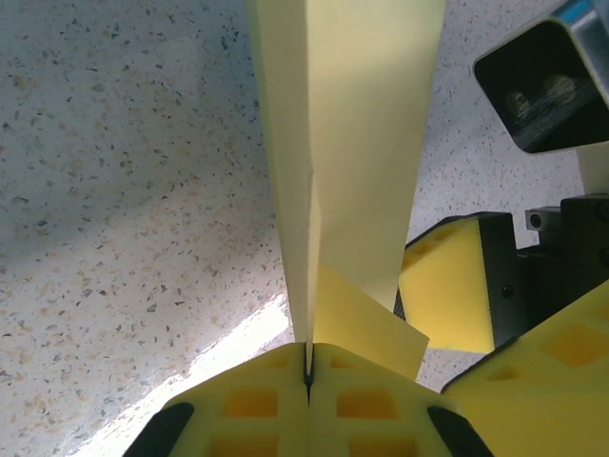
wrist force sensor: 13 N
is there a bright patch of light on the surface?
yes, there is
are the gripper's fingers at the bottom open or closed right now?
closed, with the tips together
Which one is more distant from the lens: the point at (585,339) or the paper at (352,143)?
I'd go with the paper at (352,143).
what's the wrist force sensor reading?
13 N
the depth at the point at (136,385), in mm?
Roughly 160 millimetres.
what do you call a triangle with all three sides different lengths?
it's called a scalene triangle.
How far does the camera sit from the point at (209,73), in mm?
Around 176 millimetres.
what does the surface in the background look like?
it's a pale, smooth surface covered in small brown and grey speckles.
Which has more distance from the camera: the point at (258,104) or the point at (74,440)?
The more distant is the point at (258,104).
